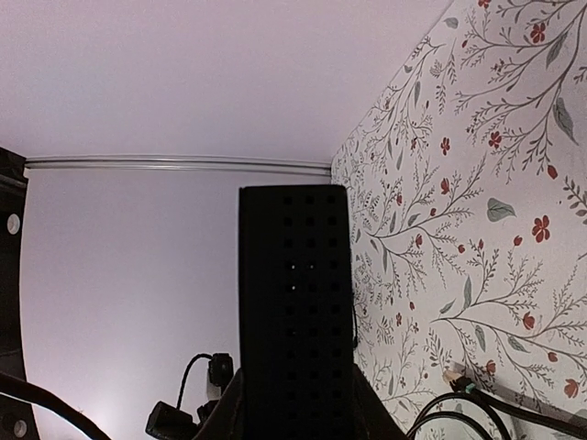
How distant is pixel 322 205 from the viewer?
7.7 cm

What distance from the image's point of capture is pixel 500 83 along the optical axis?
189 mm

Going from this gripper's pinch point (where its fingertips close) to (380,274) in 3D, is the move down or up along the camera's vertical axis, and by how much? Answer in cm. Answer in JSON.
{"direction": "down", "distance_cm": 2.8}

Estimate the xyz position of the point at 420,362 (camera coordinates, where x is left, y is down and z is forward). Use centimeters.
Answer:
(-13.5, 15.5, 29.3)

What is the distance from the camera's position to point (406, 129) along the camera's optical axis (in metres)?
0.360

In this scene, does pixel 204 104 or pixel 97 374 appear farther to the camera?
pixel 97 374

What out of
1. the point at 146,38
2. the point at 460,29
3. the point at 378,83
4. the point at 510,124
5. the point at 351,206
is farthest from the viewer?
the point at 351,206

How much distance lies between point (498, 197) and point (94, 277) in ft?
2.943

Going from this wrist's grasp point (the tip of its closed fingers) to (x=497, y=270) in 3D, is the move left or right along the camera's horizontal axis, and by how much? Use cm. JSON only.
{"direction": "right", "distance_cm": 14.9}

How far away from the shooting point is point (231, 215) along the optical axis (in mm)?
799

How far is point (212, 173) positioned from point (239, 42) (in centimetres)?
50.0

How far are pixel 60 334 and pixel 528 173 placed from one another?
106.0 centimetres

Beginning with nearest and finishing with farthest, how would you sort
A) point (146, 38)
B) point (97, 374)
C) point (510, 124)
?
1. point (510, 124)
2. point (146, 38)
3. point (97, 374)

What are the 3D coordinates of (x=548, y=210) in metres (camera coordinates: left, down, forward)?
(-0.157, -0.005, 0.149)

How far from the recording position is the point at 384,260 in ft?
1.378

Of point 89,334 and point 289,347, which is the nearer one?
point 289,347

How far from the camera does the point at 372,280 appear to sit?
460 millimetres

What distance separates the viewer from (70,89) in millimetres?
403

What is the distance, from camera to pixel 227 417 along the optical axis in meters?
0.064

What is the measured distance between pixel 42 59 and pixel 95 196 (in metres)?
0.513

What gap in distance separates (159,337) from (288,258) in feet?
2.676

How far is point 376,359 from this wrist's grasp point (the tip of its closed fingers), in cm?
37.3

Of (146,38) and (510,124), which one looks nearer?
(510,124)

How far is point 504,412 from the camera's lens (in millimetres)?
153

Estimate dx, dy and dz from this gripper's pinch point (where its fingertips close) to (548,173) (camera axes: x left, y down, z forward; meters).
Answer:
(-0.157, -0.080, 0.056)

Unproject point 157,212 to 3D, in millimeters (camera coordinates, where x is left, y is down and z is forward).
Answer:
(364, -17, 775)

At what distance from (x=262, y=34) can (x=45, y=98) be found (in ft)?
1.412
